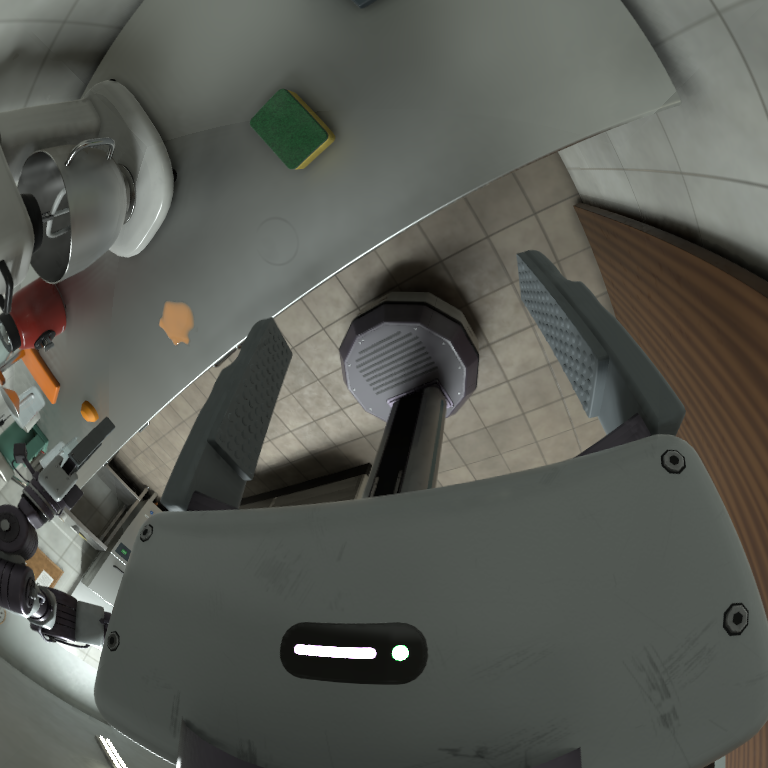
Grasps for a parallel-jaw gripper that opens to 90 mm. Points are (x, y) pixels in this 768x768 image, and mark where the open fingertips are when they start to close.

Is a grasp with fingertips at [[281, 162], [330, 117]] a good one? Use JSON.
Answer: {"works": true}

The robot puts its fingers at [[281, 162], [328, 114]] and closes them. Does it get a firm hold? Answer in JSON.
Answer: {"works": true}

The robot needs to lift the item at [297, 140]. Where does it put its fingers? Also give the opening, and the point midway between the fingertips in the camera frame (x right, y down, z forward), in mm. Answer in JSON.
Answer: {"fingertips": [[294, 174], [332, 116]], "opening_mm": 88, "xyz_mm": [-87, -292, 355]}

